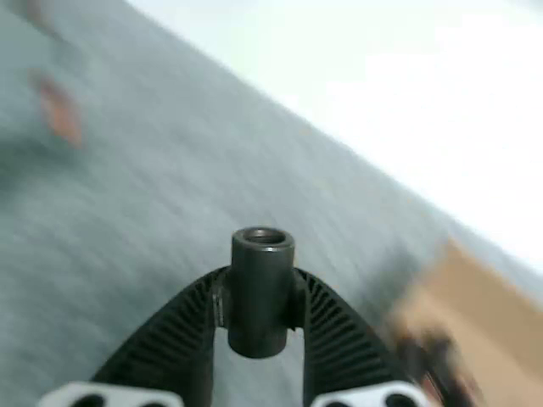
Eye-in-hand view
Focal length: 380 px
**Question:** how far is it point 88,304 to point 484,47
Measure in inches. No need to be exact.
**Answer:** That's roughly 16 in.

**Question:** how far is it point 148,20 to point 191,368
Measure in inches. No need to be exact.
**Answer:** That's roughly 21 in.

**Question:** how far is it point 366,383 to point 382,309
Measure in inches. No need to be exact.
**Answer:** That's roughly 8 in.

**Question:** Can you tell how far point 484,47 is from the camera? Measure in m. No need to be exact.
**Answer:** It's 0.37 m away.

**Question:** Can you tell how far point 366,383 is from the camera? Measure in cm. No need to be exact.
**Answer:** 8 cm or so.

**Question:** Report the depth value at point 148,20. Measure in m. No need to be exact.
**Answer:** About 0.52 m.

